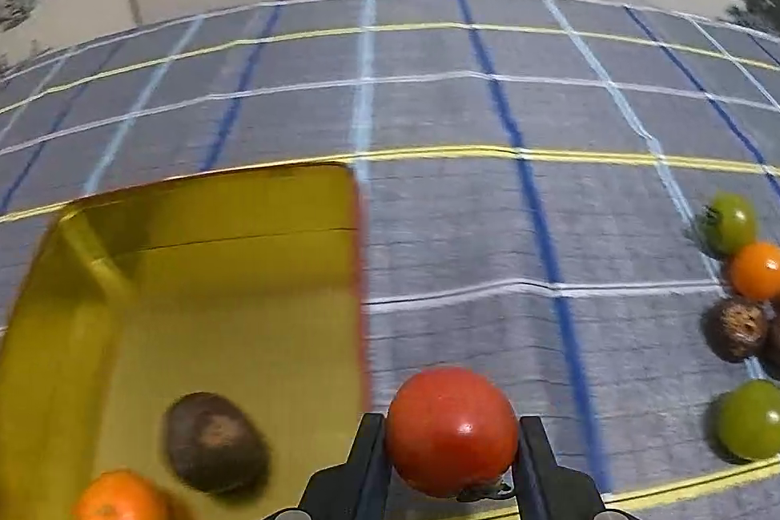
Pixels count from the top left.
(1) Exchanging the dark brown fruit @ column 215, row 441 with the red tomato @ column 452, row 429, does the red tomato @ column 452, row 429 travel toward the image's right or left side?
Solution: Left
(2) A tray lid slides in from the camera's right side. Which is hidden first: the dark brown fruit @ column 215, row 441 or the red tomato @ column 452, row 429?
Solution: The red tomato
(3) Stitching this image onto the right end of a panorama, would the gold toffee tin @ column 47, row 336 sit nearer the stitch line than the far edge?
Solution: Yes
